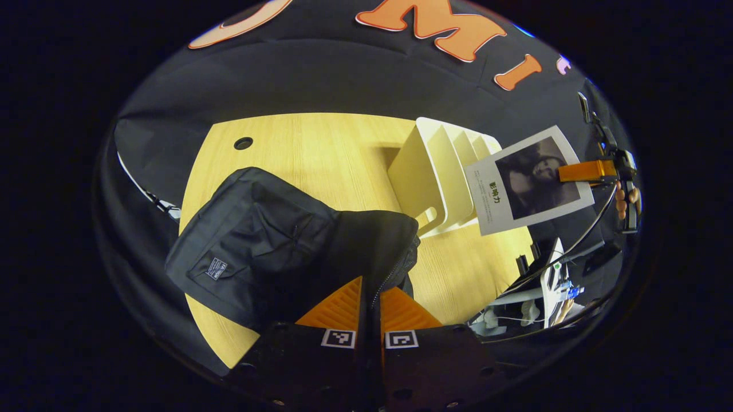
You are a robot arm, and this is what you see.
### How far into the scene is the point at x=462, y=273, counting from the camera? Measure in millimetres. Just the number.
420

### Tell me how far it is between the point at x=462, y=273 and the point at x=377, y=292. Measure in millimetres. Just the number.
420

### Depth to the point at x=260, y=106, please. Measure in millimetres. Just the number.
390

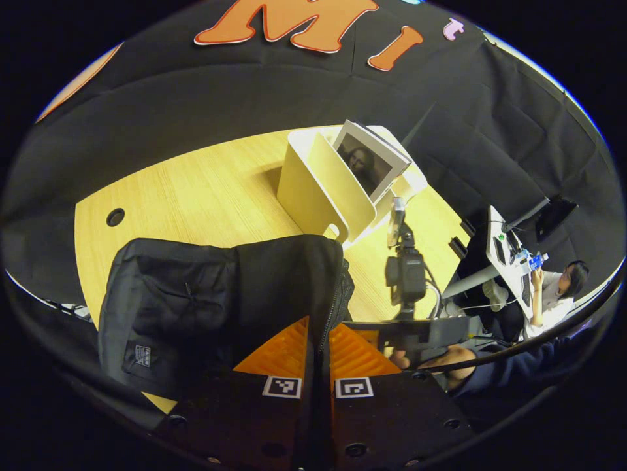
### How far into the scene is the point at x=321, y=223, counting from the camera? Measure in millimetres. Just the number.
401

### Tell me how far it is between the point at x=294, y=386 and the point at x=321, y=223. Measure in millimetres. Just the number.
353

### Depth to the point at x=333, y=88, please. Measure in millimetres. Just the number.
519

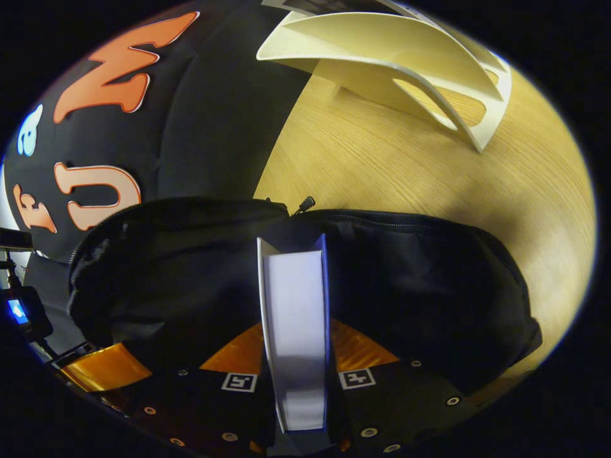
### How far into the scene is the point at x=317, y=286, counting from the camera? Measure in millimetres. Just the number.
98

### Tell me how far it is between the point at x=317, y=286 and the point at x=374, y=174. Measure in millimetres. Just the number.
203

### Depth to the point at x=374, y=174, please. Measure in millimetres. Just the number.
246

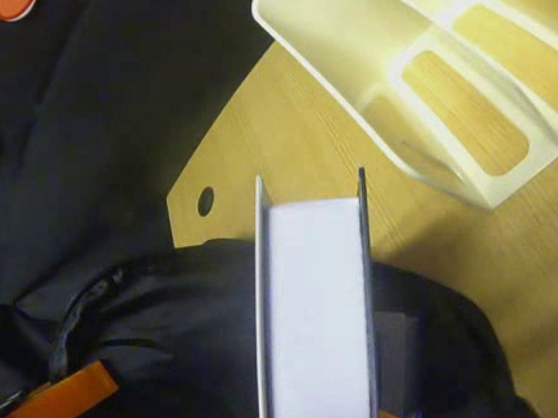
### How far into the scene is the point at x=388, y=69, counting from the camera? Measure in millimetres. Just the number.
399

### Tell me how far it is between the point at x=504, y=91 and the point at x=354, y=404. Measure in millimetres. Just the number.
318

### Depth to the point at x=244, y=216, please. Measure in millimetres. Just the number.
610

